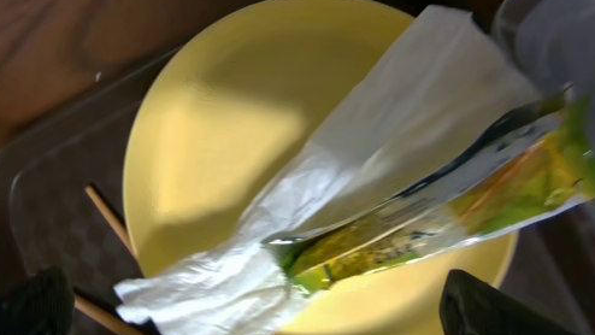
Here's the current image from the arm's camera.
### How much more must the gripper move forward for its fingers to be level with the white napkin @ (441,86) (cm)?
8.3 cm

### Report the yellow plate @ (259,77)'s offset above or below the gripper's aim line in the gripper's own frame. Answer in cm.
up by 2.5 cm

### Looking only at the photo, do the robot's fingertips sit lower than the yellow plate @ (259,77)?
yes

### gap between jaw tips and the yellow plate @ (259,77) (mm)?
138 mm

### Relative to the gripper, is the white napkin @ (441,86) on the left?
no

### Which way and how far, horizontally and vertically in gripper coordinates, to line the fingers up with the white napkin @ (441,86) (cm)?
right by 7.6 cm, then up by 3.4 cm

